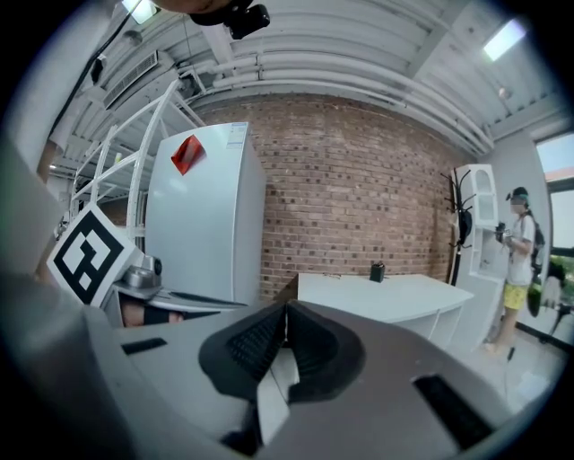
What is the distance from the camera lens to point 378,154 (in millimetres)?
1030

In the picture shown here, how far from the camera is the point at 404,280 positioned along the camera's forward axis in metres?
0.866

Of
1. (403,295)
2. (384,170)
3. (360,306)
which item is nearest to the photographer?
(360,306)

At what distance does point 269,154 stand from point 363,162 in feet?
2.732

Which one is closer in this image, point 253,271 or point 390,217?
point 253,271

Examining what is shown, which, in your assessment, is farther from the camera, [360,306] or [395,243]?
[395,243]

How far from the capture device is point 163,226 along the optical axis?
47.6 cm

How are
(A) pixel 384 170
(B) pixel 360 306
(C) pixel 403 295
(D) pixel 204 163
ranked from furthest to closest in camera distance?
(A) pixel 384 170
(C) pixel 403 295
(B) pixel 360 306
(D) pixel 204 163

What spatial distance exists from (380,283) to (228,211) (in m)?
1.075

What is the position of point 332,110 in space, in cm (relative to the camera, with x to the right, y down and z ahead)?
(42.9, -119.5, 104.3)

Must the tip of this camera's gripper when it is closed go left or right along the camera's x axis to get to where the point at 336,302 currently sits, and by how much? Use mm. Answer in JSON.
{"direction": "right", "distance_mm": 246}

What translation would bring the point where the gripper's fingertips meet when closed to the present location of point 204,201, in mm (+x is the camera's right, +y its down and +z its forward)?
(-316, -167, 362)

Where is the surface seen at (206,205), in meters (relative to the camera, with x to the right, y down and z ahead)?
(-0.314, -0.099, 0.469)

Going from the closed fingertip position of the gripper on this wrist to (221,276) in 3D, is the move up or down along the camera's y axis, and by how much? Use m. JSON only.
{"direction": "down", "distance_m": 0.118}

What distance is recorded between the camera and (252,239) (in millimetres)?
745

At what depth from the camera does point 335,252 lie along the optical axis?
41.71 inches

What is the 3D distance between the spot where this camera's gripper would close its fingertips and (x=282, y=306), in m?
0.010

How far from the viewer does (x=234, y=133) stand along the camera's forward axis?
46.6 centimetres

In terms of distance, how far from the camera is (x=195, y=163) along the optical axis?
467 mm

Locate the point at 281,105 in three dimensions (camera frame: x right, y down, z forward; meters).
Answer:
(-0.075, -1.247, 1.063)

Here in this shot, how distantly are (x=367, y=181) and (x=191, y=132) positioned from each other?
1.269 meters

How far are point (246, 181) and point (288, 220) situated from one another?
56.6 centimetres

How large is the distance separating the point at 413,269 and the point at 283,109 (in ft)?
6.567

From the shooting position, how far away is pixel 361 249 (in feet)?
3.443

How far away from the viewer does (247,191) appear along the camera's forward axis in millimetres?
587

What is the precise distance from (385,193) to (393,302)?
90.2cm
